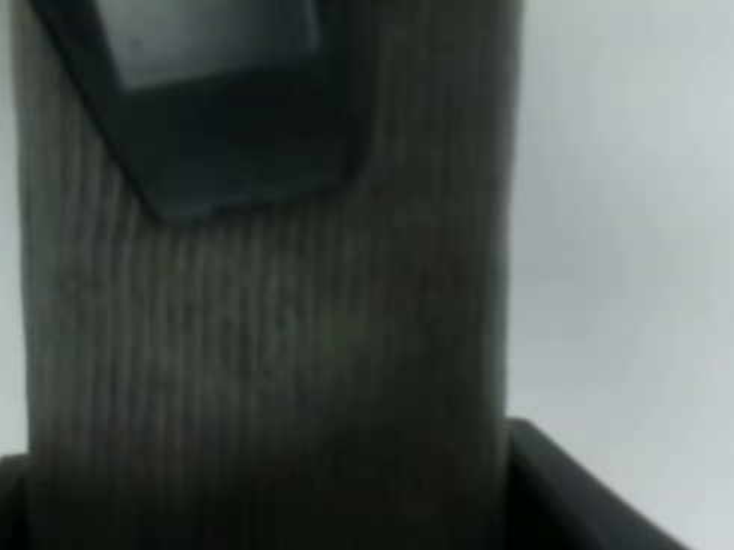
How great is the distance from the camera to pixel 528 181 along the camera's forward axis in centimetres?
37.2

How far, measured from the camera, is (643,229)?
366 millimetres

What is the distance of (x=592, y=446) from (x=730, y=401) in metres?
0.055

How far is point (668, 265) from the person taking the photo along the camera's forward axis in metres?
0.362

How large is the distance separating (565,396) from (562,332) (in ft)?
0.080

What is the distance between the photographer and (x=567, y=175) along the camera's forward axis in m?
0.371

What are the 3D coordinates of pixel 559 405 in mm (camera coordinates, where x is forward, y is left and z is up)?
(345, -72, -49)

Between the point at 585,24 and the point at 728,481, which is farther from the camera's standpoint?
the point at 585,24

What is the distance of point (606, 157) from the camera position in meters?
0.374

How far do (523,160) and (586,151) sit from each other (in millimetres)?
25

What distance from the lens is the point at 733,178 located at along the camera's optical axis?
374mm

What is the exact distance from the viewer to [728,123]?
381 mm

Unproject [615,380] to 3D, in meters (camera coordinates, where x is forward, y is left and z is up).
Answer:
(0.348, -0.093, -0.040)

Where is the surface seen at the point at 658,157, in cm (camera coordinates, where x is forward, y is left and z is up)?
(37.5, -11.6, 4.7)

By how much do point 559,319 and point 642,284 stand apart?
0.035 meters

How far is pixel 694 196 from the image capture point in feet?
1.217

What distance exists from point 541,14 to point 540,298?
0.406 feet

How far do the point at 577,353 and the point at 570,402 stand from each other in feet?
0.063

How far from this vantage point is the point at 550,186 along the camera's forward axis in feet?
1.215
